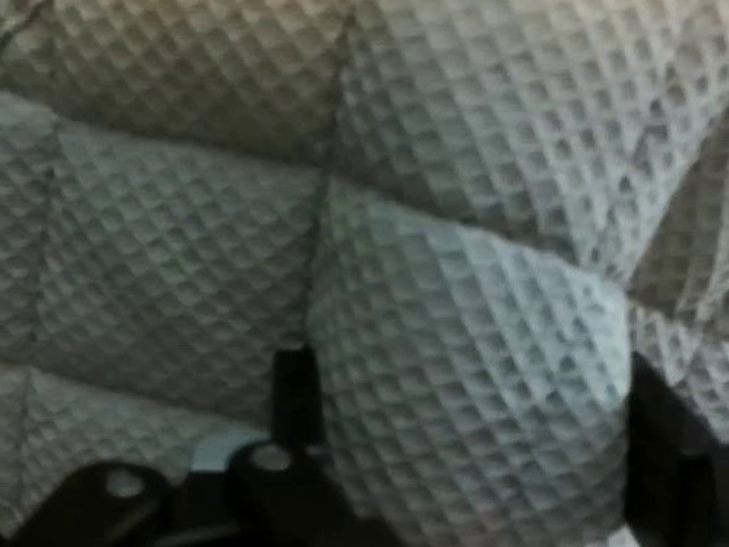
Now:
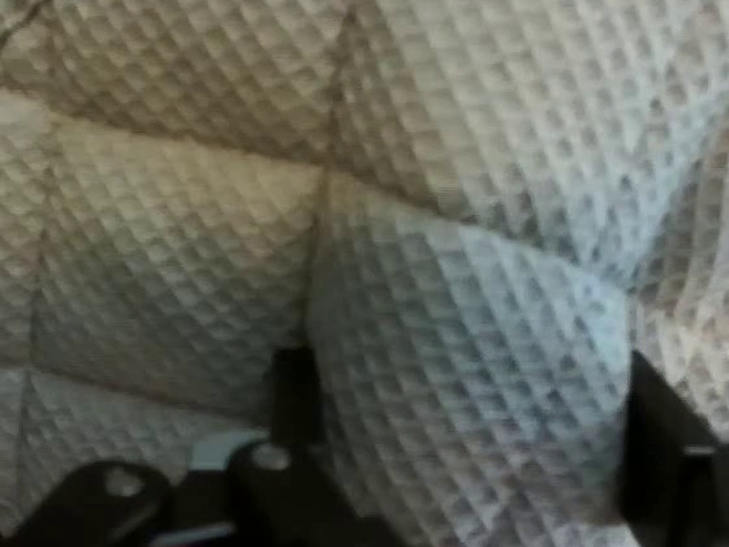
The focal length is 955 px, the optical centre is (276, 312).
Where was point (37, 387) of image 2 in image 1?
moved
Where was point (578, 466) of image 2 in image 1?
moved
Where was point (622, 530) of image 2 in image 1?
moved
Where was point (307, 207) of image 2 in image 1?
moved
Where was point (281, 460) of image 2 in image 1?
on the gripper
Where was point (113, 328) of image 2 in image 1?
moved
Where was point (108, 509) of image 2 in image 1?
on the gripper
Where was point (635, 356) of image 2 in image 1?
moved
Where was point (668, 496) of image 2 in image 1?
on the gripper
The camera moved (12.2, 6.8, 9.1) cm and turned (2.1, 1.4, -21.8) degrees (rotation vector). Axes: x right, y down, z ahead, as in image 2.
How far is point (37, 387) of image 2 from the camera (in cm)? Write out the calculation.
Same point in image 1: it moved, so can't triangulate
Estimated depth ≈ 17.4 cm
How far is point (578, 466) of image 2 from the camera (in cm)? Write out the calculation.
Same point in image 1: it moved, so can't triangulate
Estimated depth ≈ 14.8 cm
